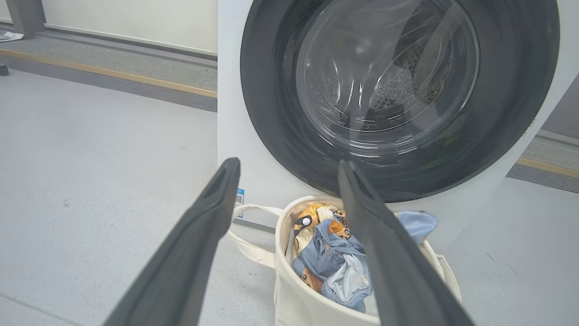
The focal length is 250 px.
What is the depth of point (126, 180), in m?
0.813
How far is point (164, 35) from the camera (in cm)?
143.3
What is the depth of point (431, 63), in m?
0.417
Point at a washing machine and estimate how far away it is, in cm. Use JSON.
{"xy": [400, 65], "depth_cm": 43.7}
